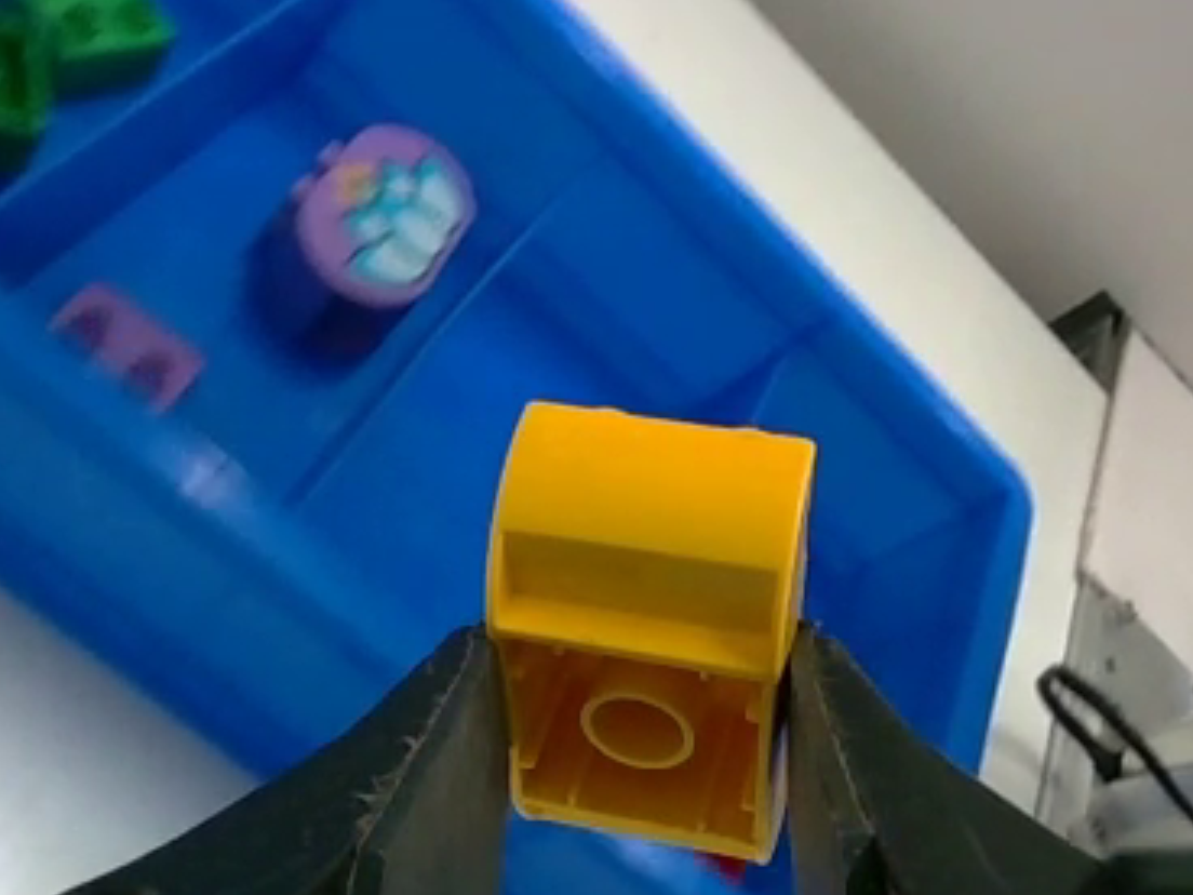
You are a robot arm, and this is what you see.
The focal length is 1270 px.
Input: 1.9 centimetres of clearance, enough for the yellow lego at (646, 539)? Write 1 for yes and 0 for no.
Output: 0
